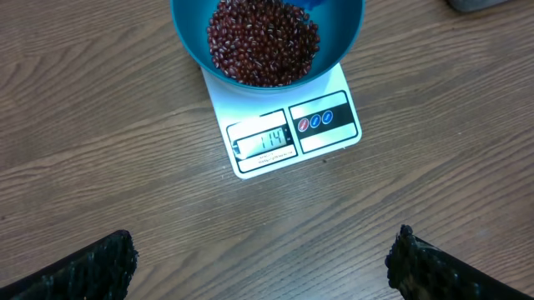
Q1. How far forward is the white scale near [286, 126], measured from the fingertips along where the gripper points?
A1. ~8.4 inches

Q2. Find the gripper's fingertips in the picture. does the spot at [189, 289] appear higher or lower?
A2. lower

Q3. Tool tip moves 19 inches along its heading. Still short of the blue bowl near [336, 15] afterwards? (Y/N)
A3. N

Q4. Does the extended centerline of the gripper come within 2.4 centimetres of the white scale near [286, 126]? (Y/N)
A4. N

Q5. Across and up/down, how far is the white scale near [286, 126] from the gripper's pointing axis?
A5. 0.8 inches to the right / 1.4 inches down

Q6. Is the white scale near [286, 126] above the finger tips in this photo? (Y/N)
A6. Y

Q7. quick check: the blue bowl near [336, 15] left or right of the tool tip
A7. right

